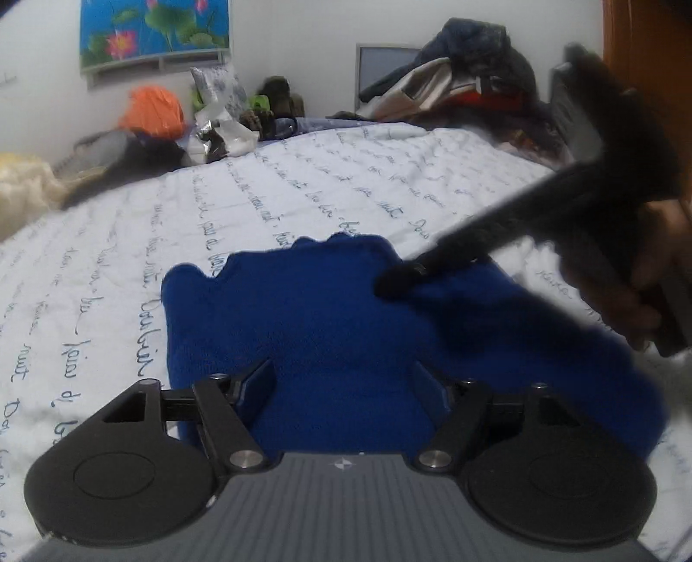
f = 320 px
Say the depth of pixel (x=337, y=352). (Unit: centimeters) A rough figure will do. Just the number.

15

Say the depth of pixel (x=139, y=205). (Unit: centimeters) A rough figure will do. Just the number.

41

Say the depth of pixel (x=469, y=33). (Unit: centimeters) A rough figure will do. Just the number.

129

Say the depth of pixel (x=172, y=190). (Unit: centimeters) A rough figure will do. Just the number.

45

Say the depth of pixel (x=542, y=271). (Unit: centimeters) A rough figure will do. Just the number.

26

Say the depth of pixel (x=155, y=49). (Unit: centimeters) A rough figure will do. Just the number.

147

